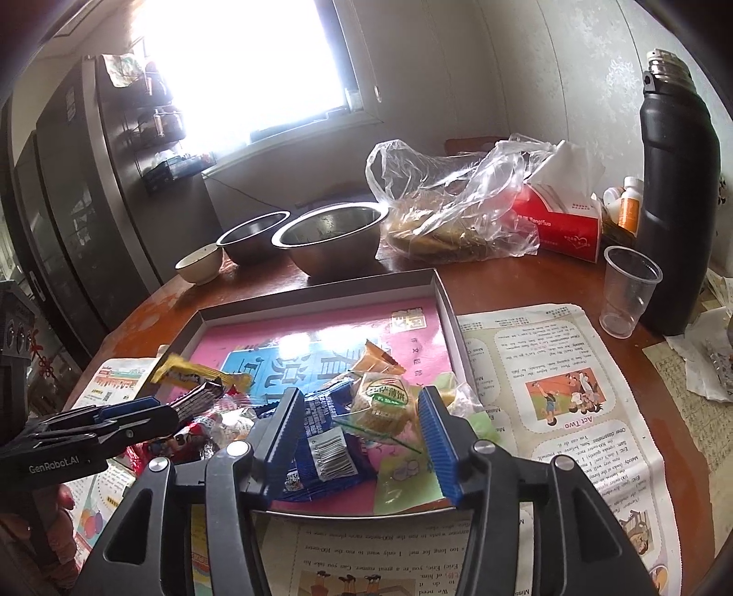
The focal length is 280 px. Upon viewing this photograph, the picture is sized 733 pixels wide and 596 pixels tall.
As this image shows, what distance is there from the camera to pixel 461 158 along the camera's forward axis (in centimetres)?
31.2

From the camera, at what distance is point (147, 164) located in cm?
71.5

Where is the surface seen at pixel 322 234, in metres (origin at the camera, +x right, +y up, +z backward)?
(-0.069, 0.146, -0.456)

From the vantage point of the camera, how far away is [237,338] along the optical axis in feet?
1.016

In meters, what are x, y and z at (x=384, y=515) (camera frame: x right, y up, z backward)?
(0.012, -0.107, -0.129)

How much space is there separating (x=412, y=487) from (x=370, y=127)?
1.350m

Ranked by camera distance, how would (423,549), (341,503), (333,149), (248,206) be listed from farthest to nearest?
1. (248,206)
2. (333,149)
3. (341,503)
4. (423,549)

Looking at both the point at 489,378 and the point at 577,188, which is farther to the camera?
the point at 577,188

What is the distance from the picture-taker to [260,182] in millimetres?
1201

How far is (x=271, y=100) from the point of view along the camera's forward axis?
103.5cm

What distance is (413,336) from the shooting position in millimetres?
252

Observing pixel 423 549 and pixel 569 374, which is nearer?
pixel 423 549

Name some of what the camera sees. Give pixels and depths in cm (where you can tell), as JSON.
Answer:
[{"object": "clear cup", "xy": [628, 289]}, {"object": "round cracker packet", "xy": [382, 404], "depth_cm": 14.9}, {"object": "black flask", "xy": [674, 206]}, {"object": "red tissue box", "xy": [559, 224], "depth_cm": 30.4}, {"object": "blue packet", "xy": [321, 435], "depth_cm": 15.3}]

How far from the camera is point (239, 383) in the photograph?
0.765ft

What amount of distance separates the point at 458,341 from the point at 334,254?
0.208m

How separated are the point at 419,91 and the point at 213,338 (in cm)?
131.2

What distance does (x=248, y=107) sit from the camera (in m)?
1.038

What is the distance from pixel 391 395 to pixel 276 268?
0.401 metres
